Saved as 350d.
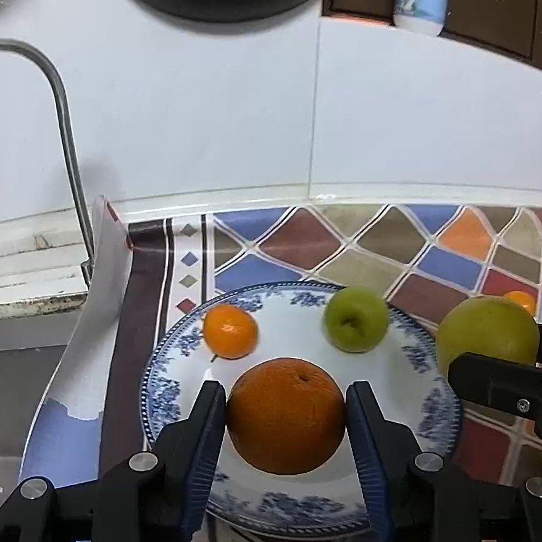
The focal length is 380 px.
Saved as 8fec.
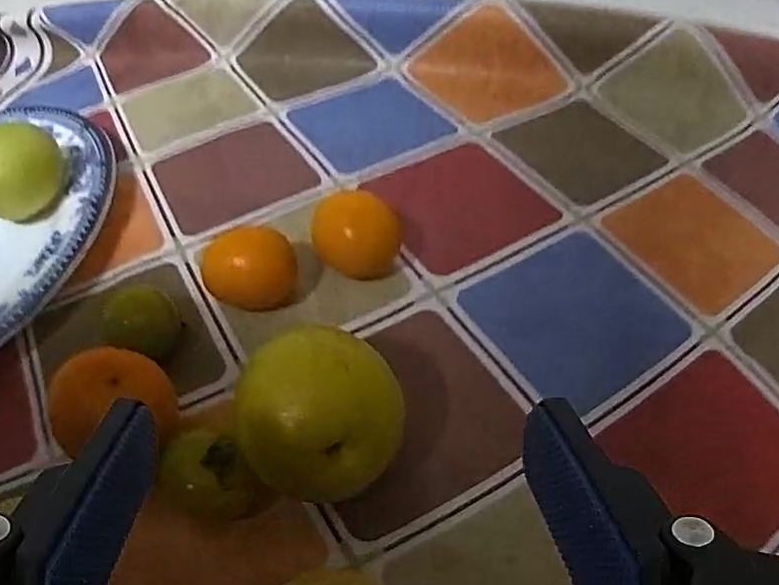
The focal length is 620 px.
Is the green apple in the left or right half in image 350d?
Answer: right
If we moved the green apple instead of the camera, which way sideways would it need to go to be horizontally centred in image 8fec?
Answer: right
